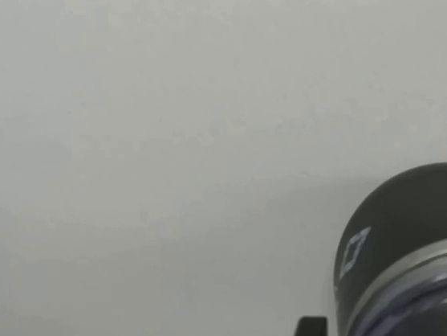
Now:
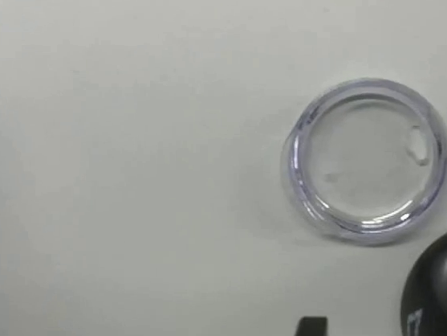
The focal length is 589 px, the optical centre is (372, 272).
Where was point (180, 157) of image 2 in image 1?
[107, 54]
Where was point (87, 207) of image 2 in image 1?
out of view
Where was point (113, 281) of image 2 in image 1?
[7, 203]
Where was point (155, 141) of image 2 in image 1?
[78, 30]
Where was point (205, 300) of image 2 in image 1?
[117, 242]
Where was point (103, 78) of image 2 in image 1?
out of view
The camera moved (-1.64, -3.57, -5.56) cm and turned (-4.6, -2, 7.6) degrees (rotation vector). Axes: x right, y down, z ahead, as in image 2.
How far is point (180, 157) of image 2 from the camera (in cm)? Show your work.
In image 1: (107, 54)
Lens distortion: small
Corrected for the turn = (107, 54) rotated by (4.6, 2, -7.6) degrees = (94, 39)
Disparity in y = 39 - 157 = -118 px
Pixels from centre = 39 - 272 = -233 px
Depth = (focal length * move down - pixels from centre * move ahead) / disparity = (589 * (-3.57) - (-233) * (-5.56)) / (-118) = (-2102.73 - 1295.48) / (-118) = -3398.21 / (-118) = 28.8 cm
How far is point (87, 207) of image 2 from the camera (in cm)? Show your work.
In image 1: out of view, so can't triangulate
Depth: about 30.0 cm
